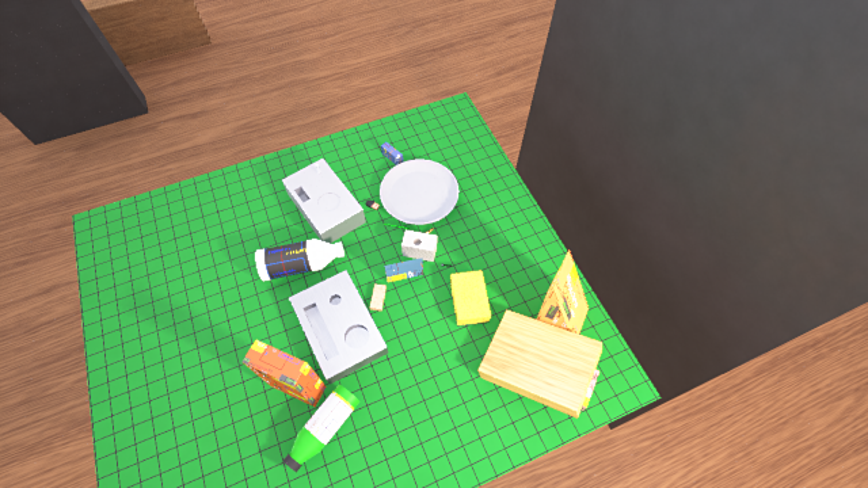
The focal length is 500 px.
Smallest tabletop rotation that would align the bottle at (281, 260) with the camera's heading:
76°
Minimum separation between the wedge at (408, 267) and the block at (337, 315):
2.5 in
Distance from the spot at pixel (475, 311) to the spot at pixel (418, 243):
7.4 in
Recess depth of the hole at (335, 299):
0.6 in
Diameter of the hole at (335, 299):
0.9 in
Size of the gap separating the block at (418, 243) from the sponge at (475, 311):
2.3 in
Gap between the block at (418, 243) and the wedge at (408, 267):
0.4 in
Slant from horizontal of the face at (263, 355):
0°
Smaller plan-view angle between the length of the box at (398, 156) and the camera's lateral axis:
44°
